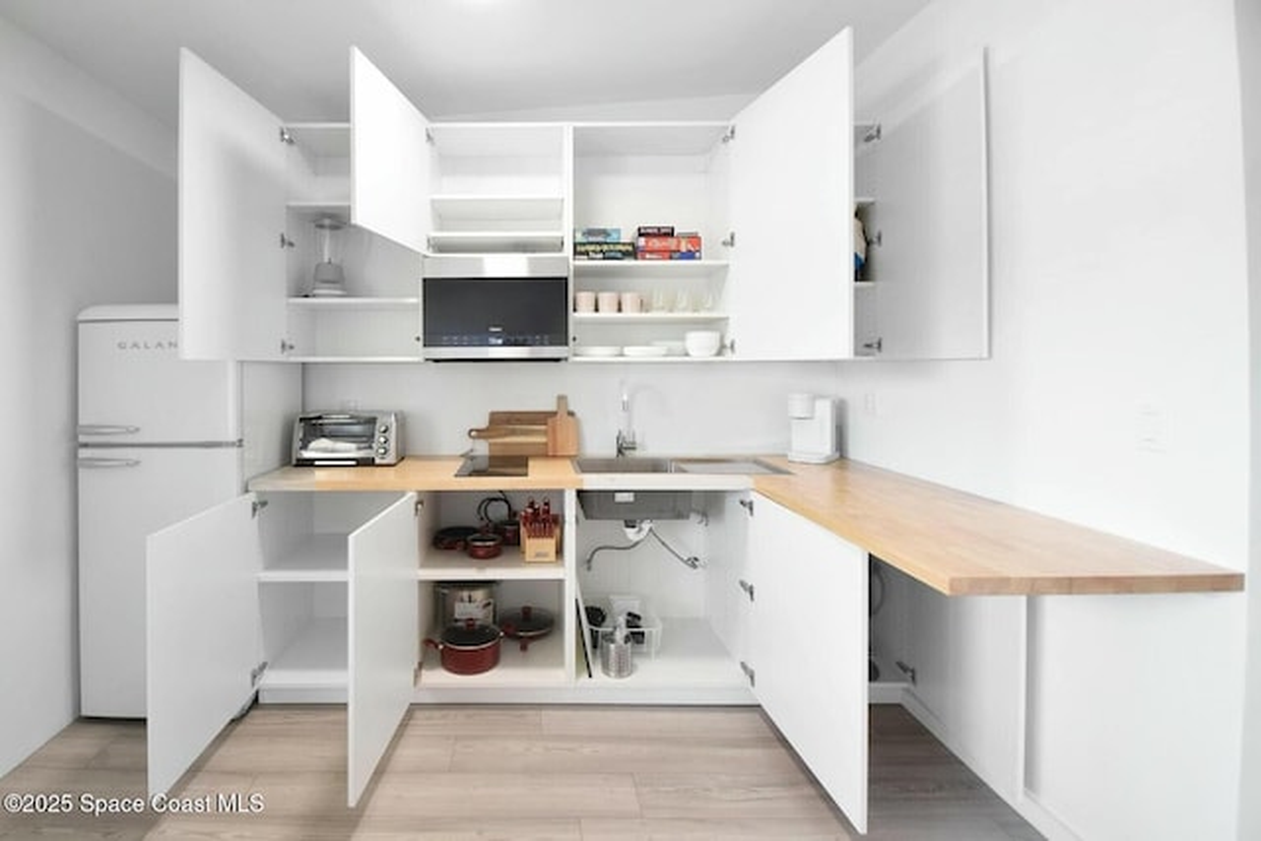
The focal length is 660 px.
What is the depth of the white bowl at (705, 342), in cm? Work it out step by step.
Edge pixels: (684, 344), (722, 344)
Actual size ≈ 15.1 cm
Apparent size = 722 − 684 = 38 px
Depth = focal length × actual size / apparent size = 660 × 15.1 / 38 = 262.3 cm
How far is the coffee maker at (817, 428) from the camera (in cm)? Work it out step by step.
Edge pixels: (814, 394), (814, 463)
Actual size ≈ 27.9 cm
Apparent size = 463 − 394 = 69 px
Depth = focal length × actual size / apparent size = 660 × 27.9 / 69 = 266.9 cm
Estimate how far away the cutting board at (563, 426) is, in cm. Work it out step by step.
Edge pixels: (563, 394), (563, 457)
Actual size ≈ 27.3 cm
Apparent size = 457 − 394 = 63 px
Depth = focal length × actual size / apparent size = 660 × 27.3 / 63 = 286.0 cm
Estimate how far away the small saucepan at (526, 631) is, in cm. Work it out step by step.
Edge pixels: (506, 638), (547, 610)
Actual size ≈ 20.3 cm
Apparent size = √((547 − 506)² + (638 − 610)²) = 50 px
Depth = focal length × actual size / apparent size = 660 × 20.3 / 50 = 268.0 cm
